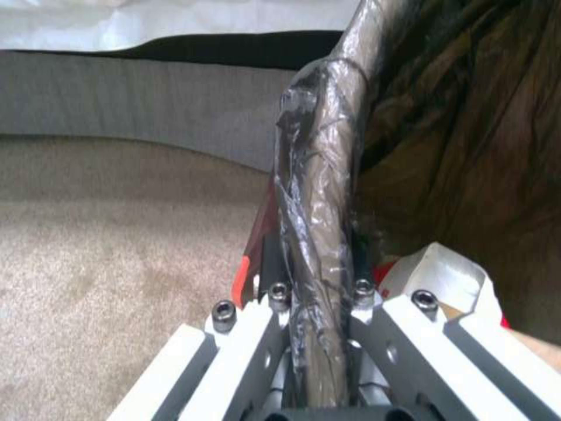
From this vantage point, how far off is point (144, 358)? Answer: 38.8cm.
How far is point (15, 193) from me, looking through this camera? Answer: 48.2cm.
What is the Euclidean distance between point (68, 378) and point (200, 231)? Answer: 23.4cm.
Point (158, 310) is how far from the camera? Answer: 42.0cm.
